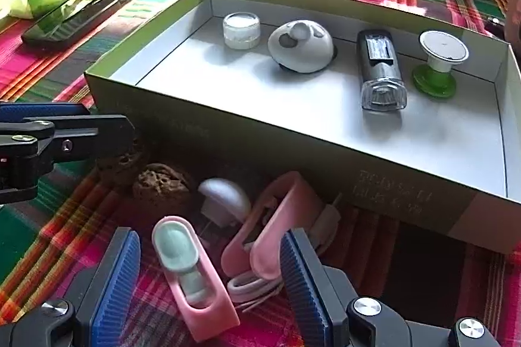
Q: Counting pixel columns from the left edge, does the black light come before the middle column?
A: no
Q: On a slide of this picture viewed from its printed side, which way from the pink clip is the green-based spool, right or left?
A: right
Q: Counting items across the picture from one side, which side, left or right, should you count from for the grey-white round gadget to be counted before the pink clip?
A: right
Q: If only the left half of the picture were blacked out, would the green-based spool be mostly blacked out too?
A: no
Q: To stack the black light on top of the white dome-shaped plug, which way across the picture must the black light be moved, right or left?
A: left
